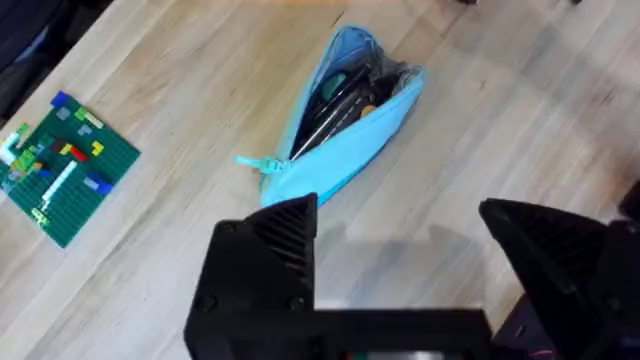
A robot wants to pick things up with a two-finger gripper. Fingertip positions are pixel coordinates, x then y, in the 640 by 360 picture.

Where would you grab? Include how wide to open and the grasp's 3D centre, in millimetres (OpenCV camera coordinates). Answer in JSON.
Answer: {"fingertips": [[93, 194], [110, 173]], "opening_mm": 37, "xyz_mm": [-291, 0, 492]}

